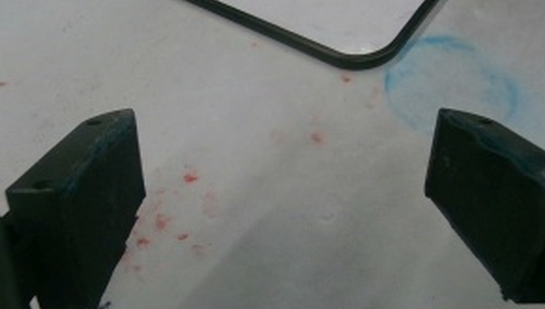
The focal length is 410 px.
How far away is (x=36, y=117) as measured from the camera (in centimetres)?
15.8

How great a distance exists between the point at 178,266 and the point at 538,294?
0.091m

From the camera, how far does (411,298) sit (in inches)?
4.37

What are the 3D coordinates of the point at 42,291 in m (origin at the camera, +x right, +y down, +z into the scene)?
(-0.044, 0.026, 0.075)

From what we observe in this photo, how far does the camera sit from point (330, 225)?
12.4 cm

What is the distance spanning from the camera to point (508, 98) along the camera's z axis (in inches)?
5.63

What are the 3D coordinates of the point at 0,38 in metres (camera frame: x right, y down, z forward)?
(-0.128, -0.055, 0.187)

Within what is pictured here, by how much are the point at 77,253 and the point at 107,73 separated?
0.112 metres

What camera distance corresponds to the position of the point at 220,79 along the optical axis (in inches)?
6.28

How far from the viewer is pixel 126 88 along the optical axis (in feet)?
0.531

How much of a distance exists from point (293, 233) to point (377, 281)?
0.091ft

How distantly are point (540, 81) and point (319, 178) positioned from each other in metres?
0.087

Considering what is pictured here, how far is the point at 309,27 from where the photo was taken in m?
0.166

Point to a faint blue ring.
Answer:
(450,79)

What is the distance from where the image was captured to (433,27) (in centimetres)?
16.4

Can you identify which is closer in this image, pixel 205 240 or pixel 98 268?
pixel 98 268

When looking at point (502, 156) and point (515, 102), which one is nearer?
point (502, 156)

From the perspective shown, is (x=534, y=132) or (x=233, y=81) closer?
(x=534, y=132)
